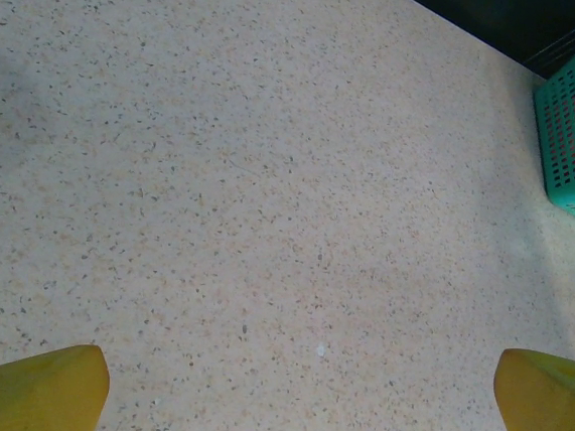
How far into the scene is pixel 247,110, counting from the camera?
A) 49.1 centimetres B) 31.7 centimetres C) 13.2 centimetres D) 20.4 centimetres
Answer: B) 31.7 centimetres
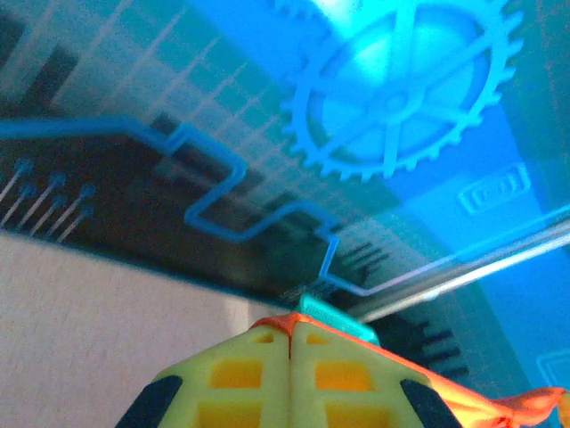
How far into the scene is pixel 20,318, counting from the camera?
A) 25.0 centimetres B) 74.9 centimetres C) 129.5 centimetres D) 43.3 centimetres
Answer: D) 43.3 centimetres
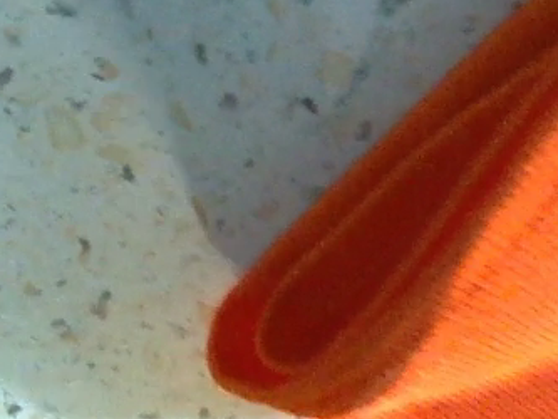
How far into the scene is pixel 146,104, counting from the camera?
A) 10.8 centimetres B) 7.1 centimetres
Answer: B) 7.1 centimetres
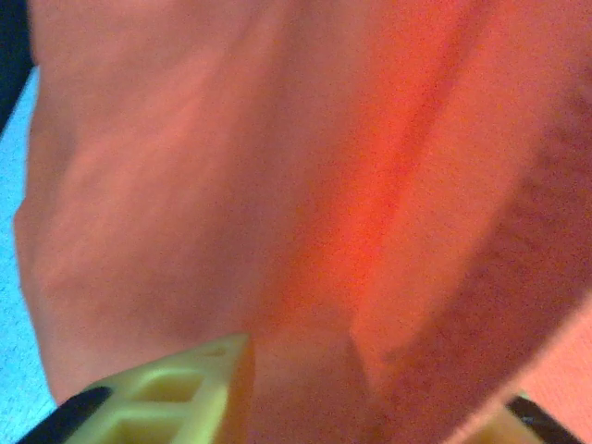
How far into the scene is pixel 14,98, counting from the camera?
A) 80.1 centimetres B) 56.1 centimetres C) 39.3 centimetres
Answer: C) 39.3 centimetres
